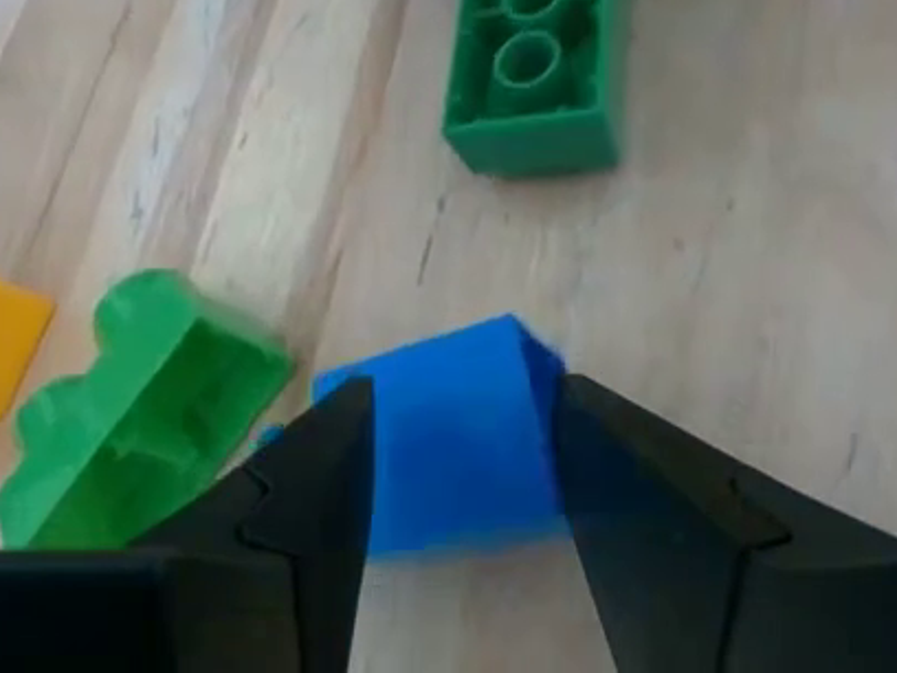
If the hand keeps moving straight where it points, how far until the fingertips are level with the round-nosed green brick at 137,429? Roughly 30 mm.
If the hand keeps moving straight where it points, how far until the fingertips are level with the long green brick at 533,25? Roughly 56 mm.
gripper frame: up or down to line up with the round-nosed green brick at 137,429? You'd move down.
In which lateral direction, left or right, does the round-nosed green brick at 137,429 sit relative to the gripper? My answer: left.
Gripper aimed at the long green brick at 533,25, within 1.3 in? No
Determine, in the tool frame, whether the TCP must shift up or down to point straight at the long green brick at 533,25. It's up in the gripper's frame.
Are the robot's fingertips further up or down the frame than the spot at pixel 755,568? The robot's fingertips are further up in the frame.
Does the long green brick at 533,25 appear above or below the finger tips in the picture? In the picture, the long green brick at 533,25 is above the finger tips.
